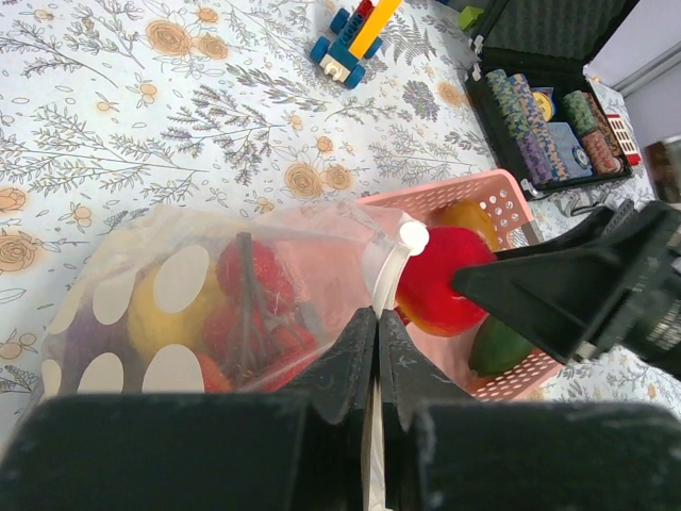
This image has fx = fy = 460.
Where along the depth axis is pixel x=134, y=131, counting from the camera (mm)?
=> 400 mm.
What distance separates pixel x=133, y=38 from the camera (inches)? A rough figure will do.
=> 17 in.
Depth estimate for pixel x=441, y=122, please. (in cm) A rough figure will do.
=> 59 cm.
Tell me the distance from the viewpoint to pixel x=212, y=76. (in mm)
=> 454 mm.
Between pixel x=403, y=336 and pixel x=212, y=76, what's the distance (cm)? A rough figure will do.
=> 41 cm.
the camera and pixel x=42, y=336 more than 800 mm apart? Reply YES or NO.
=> NO.
